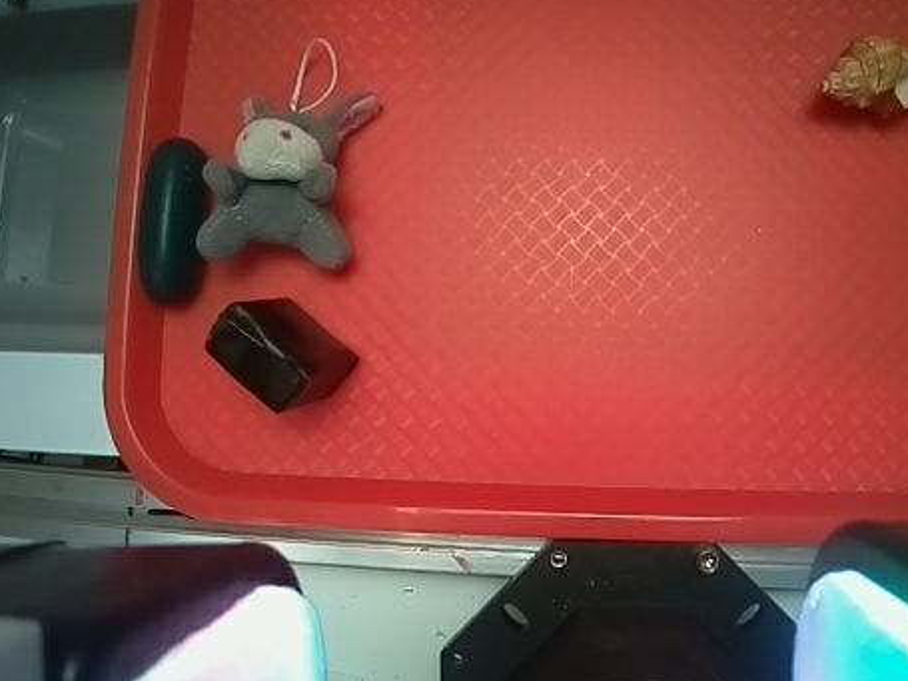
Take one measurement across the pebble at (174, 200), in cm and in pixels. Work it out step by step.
True size ≈ 7.0 cm
Opposite edges: (165, 304), (180, 141)
Apparent size = √((180 − 165)² + (304 − 141)²) = 164 px
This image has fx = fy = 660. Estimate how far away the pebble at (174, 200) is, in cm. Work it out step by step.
Depth = focal length × true size ÷ apparent size = 660 × 7.0 ÷ 164 = 28.2 cm
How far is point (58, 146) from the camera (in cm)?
29.7
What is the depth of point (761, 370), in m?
0.27
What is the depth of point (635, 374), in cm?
27.5
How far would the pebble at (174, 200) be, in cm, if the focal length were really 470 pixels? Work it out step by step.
Depth = focal length × true size ÷ apparent size = 470 × 7.0 ÷ 164 = 20.1 cm
